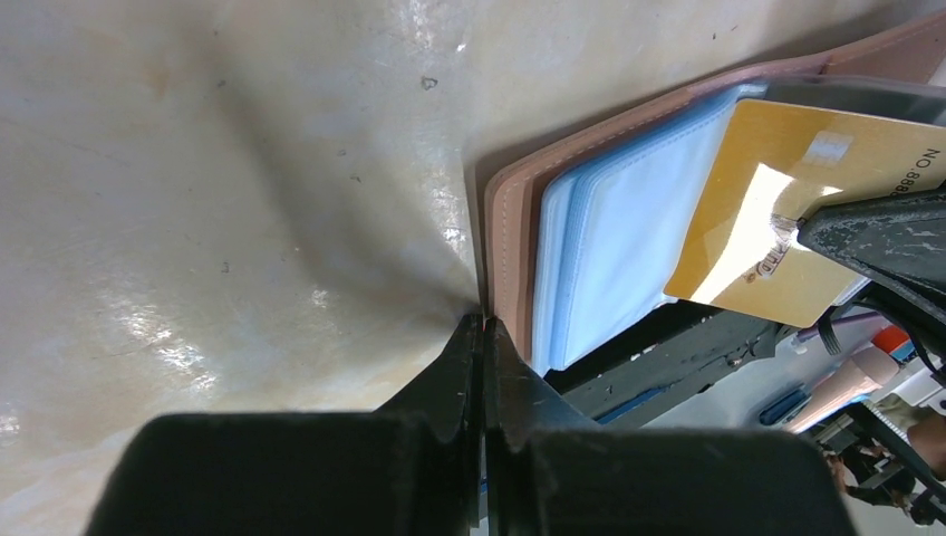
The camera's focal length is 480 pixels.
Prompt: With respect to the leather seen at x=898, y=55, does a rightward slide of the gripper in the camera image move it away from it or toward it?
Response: toward it

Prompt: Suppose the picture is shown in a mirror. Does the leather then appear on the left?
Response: yes

